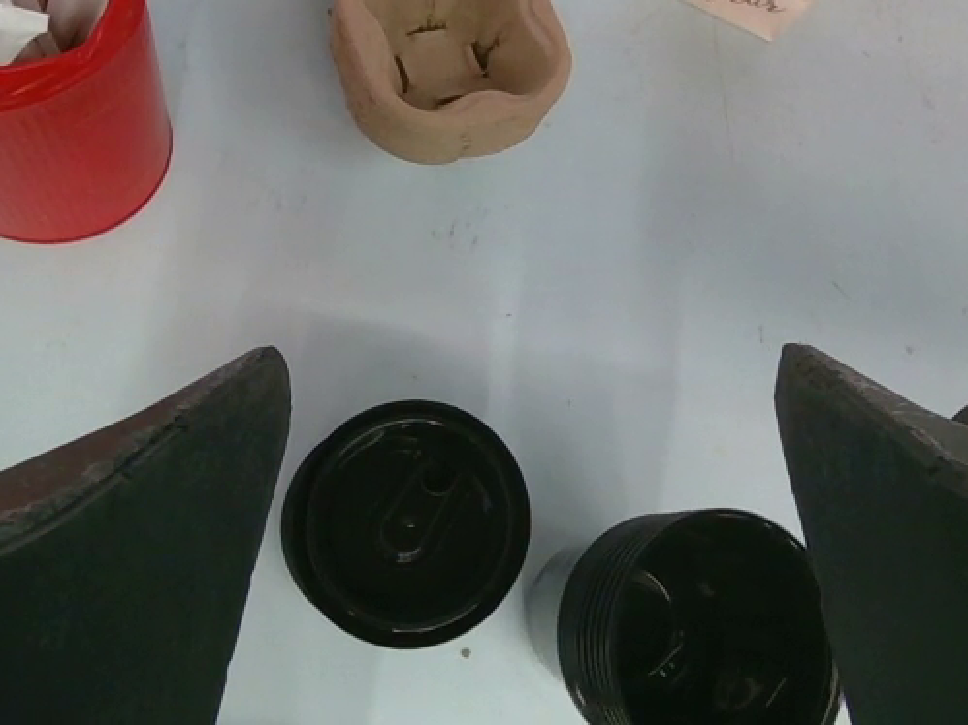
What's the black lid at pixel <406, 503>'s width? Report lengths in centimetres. 9.0 cm
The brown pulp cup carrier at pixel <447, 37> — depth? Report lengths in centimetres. 44.3 cm
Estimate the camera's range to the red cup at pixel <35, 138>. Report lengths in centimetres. 29.3 cm
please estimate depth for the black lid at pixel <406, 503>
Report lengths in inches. 12.9 in
